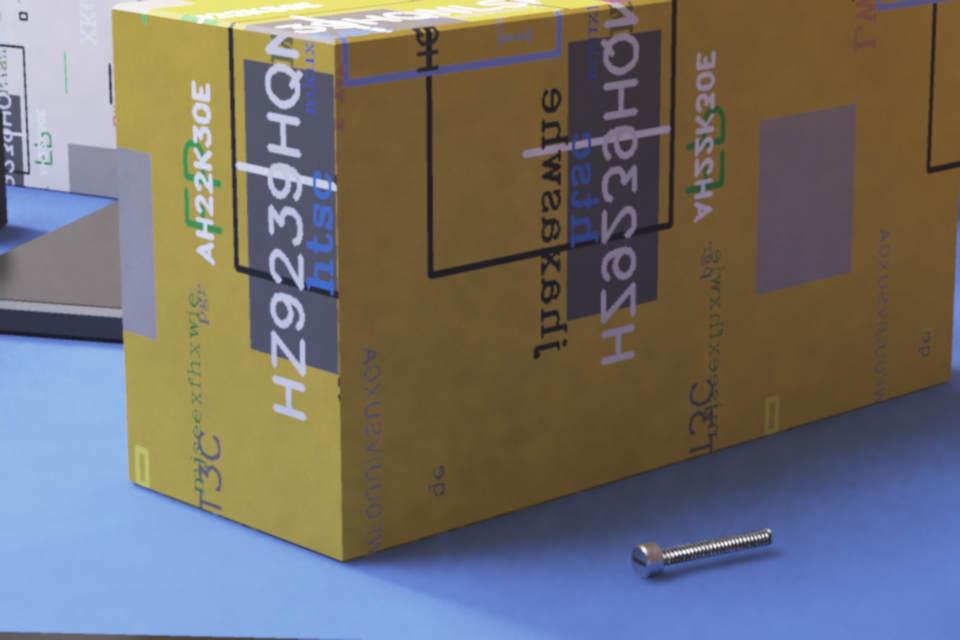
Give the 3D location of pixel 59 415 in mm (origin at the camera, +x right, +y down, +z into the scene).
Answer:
(-84, 19, 530)

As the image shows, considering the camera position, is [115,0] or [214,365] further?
[115,0]

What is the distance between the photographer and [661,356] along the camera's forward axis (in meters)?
0.488

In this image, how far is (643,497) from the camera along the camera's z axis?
478mm

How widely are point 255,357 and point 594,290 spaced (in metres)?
0.064

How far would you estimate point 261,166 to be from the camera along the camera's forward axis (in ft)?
1.445

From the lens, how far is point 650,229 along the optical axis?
0.480m

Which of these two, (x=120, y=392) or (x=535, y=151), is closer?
(x=535, y=151)

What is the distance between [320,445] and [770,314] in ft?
0.354

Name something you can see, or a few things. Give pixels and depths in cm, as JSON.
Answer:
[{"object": "box", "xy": [516, 244], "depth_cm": 45.7}]

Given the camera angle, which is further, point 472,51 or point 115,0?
point 115,0

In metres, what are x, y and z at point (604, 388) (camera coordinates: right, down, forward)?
(0.023, 0.012, 0.479)

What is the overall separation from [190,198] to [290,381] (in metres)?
0.038

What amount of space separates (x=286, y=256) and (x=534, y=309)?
49 millimetres

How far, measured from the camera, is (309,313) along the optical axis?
0.438 metres

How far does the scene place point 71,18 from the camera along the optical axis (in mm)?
733

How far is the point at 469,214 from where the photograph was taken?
0.448m

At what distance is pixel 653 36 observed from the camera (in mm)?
471
